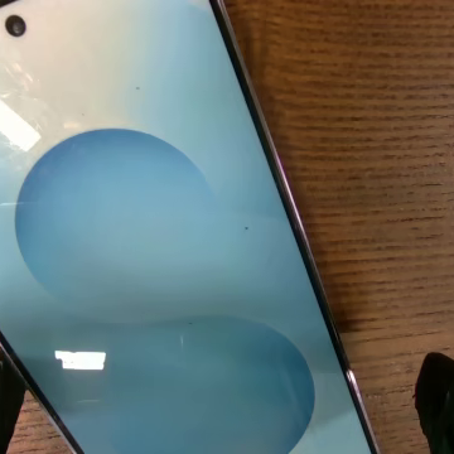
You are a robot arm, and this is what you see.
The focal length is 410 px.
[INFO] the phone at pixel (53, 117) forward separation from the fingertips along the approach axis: 1.4 cm
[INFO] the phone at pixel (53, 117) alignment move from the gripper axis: 3.4 cm to the left; 5.6 cm up
